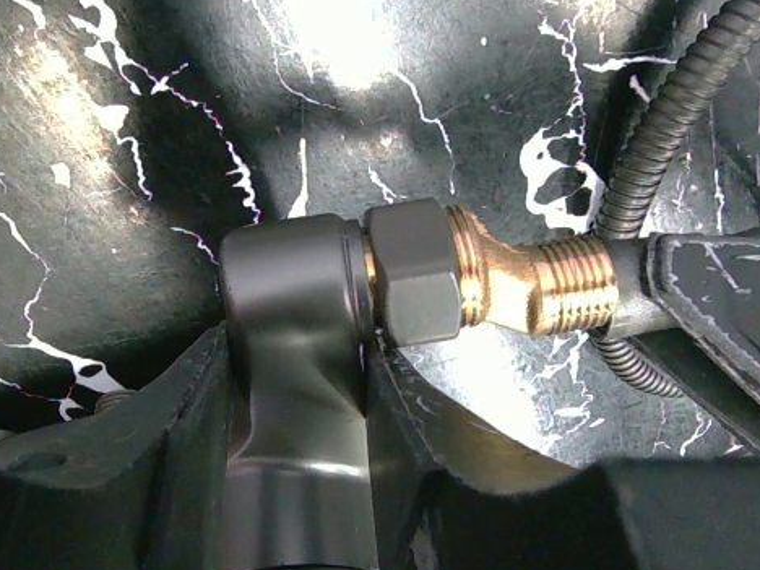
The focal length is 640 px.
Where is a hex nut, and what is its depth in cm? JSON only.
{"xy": [410, 234], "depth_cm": 12.1}
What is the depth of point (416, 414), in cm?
9.4
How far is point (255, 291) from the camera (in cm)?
12.3
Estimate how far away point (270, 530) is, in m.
0.140
